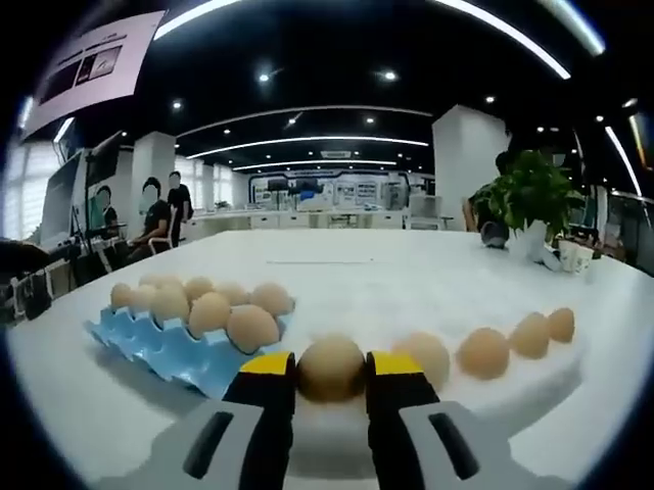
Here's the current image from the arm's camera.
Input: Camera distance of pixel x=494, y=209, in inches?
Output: The depth is 21.1 inches.
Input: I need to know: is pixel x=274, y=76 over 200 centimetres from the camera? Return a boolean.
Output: True
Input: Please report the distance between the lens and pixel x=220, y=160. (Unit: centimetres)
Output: The depth is 526.7 centimetres.
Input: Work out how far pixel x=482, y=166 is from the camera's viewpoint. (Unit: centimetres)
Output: 255.2 centimetres or so.
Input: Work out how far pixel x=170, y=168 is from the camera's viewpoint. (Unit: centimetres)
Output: Somewhere near 326.5 centimetres.
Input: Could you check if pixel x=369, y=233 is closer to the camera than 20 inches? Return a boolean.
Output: False
